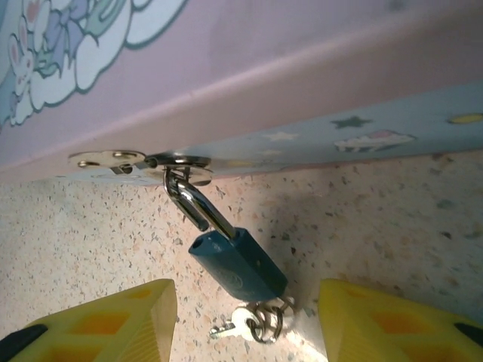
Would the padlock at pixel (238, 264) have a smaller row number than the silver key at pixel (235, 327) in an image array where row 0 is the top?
yes

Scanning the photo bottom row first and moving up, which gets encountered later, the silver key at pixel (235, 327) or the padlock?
the padlock

